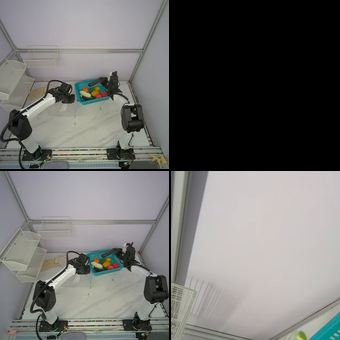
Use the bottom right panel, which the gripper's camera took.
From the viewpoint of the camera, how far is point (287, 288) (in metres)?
0.464

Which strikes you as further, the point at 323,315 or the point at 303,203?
the point at 323,315

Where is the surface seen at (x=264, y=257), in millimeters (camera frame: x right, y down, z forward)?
(23, 5, 394)

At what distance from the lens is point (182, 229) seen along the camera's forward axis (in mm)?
374

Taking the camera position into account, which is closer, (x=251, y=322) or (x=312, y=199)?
(x=312, y=199)

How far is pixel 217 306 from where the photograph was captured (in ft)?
2.049

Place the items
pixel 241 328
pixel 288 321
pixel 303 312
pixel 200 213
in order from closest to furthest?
1. pixel 200 213
2. pixel 303 312
3. pixel 288 321
4. pixel 241 328

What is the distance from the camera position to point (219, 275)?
1.594 ft

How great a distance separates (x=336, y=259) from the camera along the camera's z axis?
344 mm

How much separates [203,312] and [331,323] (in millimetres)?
523

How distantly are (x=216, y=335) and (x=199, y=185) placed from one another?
0.665m

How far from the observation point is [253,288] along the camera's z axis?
50.0 cm

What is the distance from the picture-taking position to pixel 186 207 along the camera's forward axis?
336 millimetres

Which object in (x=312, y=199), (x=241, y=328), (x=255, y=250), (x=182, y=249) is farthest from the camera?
(x=241, y=328)

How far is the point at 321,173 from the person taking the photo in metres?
0.238

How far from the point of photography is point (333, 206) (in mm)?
265

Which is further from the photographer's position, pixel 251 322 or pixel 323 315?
pixel 251 322

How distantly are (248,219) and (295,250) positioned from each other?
4.07 inches

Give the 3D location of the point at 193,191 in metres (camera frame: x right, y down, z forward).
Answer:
(-0.087, -0.089, 0.318)

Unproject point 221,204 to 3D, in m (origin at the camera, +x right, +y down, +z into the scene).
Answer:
(-0.049, -0.075, 0.322)

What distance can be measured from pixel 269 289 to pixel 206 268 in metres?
0.158

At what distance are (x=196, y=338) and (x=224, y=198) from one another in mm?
673

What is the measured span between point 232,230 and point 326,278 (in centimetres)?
22.6
